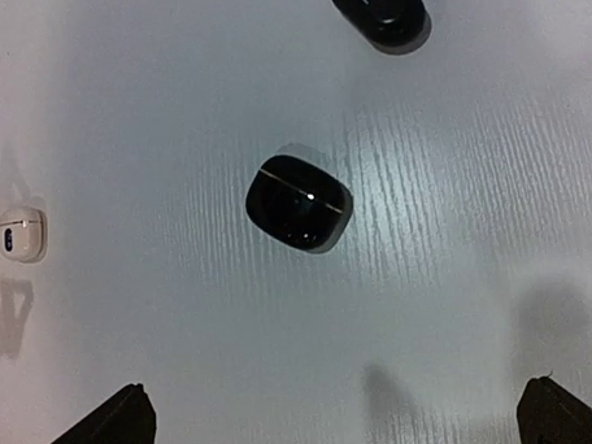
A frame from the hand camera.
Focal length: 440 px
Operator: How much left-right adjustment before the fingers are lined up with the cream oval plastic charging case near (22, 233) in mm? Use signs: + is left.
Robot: 253
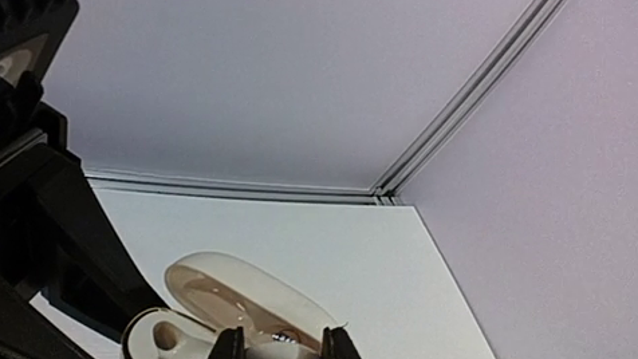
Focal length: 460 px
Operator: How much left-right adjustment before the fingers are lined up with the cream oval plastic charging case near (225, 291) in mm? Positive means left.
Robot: 14
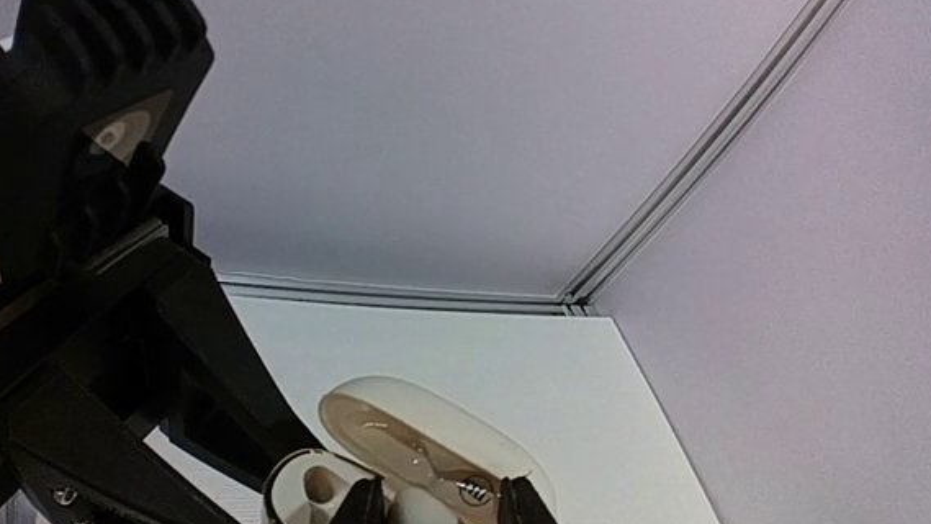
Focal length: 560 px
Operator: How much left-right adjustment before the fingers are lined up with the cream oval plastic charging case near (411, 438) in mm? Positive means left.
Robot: 6
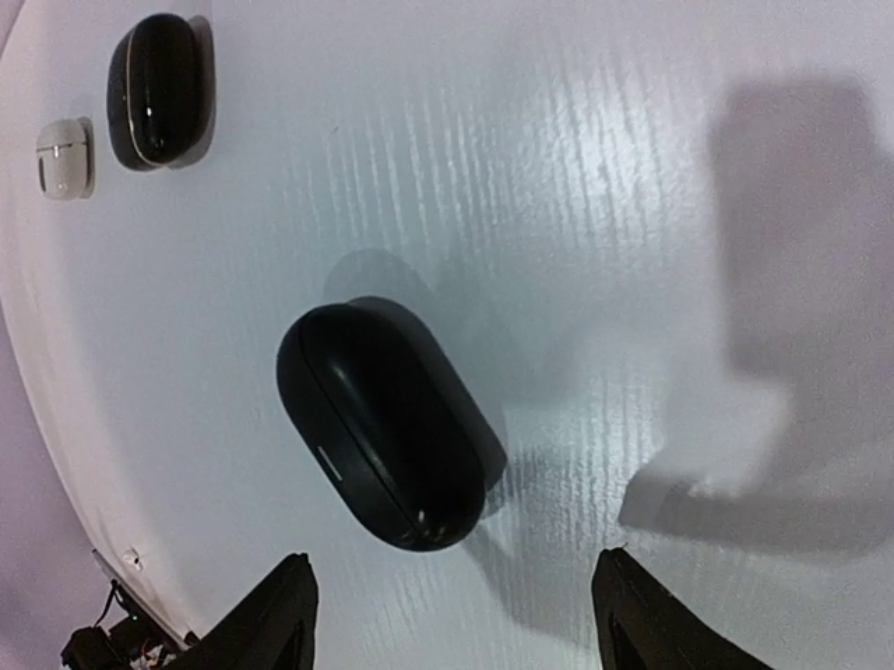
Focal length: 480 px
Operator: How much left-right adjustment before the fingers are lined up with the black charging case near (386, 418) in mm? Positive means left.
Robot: 15
